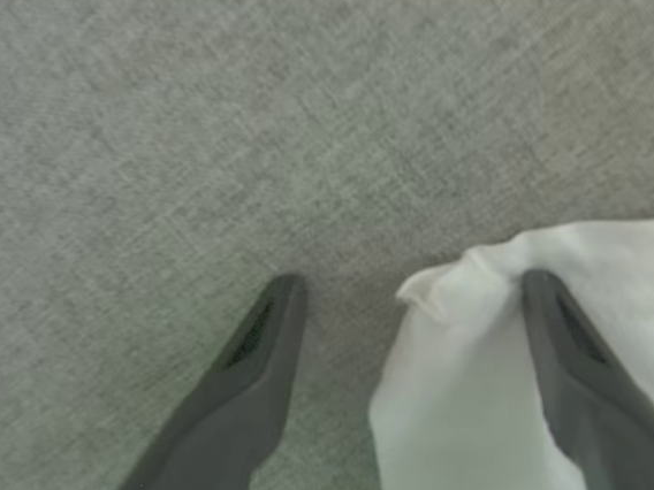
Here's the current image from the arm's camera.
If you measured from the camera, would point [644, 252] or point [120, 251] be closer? Point [644, 252].
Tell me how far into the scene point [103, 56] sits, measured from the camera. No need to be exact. 0.10 m.
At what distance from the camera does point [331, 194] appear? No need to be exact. 0.09 m.
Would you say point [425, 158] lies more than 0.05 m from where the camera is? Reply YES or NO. YES.
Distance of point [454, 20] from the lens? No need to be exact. 0.08 m.
